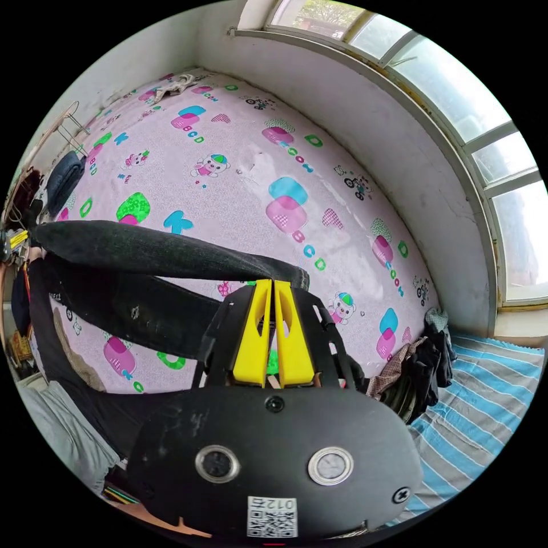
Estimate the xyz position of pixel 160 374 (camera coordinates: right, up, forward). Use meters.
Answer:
(-0.436, -0.349, 0.448)

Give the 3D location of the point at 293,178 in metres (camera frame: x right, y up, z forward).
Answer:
(0.077, 0.453, 0.619)

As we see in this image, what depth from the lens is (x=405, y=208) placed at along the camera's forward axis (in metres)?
0.70

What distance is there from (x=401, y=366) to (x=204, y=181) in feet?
4.15

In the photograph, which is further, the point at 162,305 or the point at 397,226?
the point at 397,226

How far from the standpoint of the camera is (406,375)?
0.57m

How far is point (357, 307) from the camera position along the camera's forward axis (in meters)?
0.65

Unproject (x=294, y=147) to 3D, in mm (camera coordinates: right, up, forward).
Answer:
(92, 667, 633)

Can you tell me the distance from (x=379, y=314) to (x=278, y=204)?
68.7cm

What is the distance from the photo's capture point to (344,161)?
0.70 meters

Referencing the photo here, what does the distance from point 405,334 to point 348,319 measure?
0.47 metres

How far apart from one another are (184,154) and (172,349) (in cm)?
79.5

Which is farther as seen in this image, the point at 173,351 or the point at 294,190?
the point at 294,190

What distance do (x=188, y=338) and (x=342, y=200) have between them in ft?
2.82

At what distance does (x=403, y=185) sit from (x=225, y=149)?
0.91m

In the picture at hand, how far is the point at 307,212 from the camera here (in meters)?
0.62

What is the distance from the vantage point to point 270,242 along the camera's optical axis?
582 millimetres

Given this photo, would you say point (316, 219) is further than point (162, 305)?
Yes

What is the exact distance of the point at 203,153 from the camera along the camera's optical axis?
0.53 meters

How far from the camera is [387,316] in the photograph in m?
0.69

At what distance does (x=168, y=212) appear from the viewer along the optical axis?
0.49m
